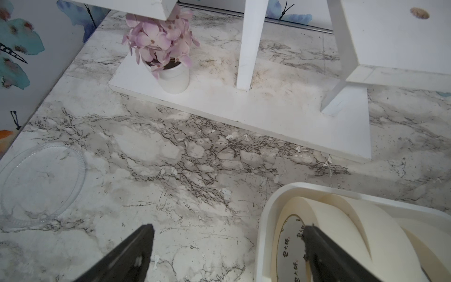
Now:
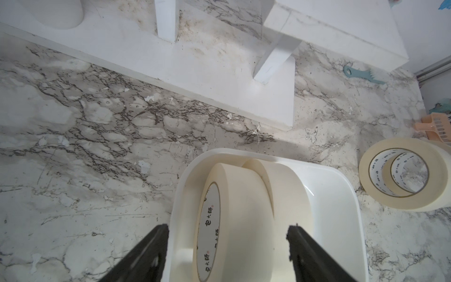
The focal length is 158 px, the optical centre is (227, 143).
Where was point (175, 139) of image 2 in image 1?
[250, 171]
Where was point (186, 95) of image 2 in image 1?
[258, 132]
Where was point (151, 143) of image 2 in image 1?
[231, 174]
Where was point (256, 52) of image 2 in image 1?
[321, 87]
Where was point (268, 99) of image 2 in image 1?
[339, 131]
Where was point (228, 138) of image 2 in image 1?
[298, 170]
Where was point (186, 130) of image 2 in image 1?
[259, 163]
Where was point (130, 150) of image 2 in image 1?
[216, 179]
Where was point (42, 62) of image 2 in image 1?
[164, 116]
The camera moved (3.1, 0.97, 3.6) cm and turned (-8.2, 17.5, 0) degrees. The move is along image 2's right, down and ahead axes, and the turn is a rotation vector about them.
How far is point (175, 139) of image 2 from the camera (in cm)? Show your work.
Same point in image 1: (250, 171)
Lens distortion: small
With the camera's turn undone = (250, 171) rotated by (8.2, -17.5, 0) degrees = (201, 148)
Parallax in x = 201 - 175 = 26 px
Pixels from centre = 201 - 227 = -26 px
Depth = (focal length * move right - pixels from centre * move ahead) / parallax = (158 * 3.1 - (-26) * 3.6) / 26 = (489.8 - (-93.6)) / 26 = 583.4 / 26 = 22.4 cm
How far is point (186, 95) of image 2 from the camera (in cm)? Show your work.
Same point in image 1: (258, 132)
Lens distortion: small
With the camera's turn undone = (258, 132) rotated by (8.2, -17.5, 0) degrees = (209, 109)
Parallax in x = 209 - 186 = 23 px
Pixels from centre = 209 - 227 = -18 px
Depth = (focal length * move right - pixels from centre * move ahead) / parallax = (158 * 3.1 - (-18) * 3.6) / 23 = (489.8 - (-64.8)) / 23 = 554.6 / 23 = 24.1 cm
